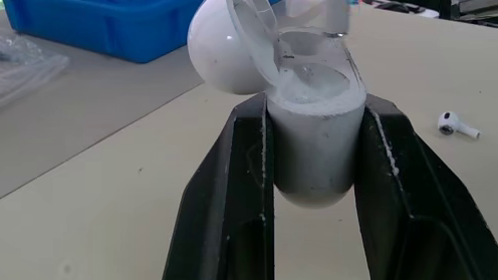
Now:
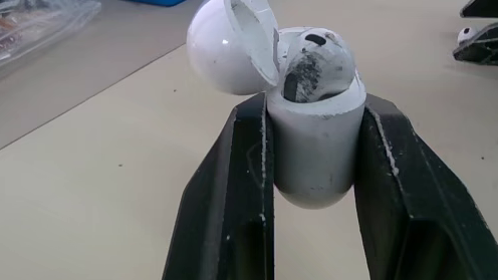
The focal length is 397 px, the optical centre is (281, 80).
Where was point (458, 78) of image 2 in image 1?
hidden
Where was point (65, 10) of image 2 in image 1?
[28, 65]
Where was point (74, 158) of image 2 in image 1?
[15, 258]
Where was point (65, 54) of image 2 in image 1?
[23, 116]
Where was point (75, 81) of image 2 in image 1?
[30, 152]
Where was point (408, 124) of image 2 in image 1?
on the gripper
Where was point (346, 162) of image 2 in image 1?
on the gripper
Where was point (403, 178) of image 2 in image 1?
on the gripper
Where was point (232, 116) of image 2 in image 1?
on the gripper
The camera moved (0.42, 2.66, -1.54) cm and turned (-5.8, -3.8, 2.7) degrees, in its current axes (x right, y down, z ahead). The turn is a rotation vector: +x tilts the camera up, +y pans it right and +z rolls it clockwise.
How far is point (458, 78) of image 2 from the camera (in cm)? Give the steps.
Same point in image 1: hidden, so can't triangulate
Estimated depth: about 25.2 cm
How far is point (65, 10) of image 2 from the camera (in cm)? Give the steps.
Same point in image 1: (28, 65)
Lens distortion: too large to triangulate
Estimated depth: about 35.0 cm
